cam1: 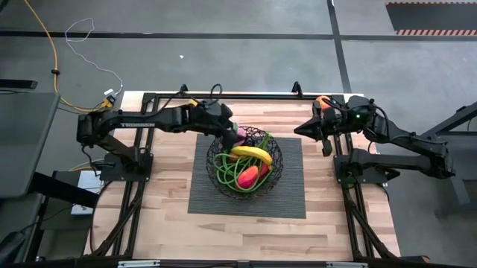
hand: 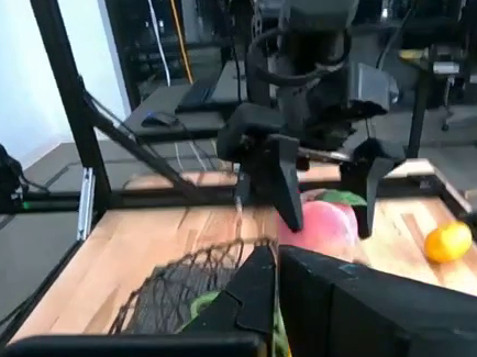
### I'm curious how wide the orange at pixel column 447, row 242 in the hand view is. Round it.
approx. 7 cm

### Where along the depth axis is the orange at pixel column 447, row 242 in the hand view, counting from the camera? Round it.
approx. 55 cm

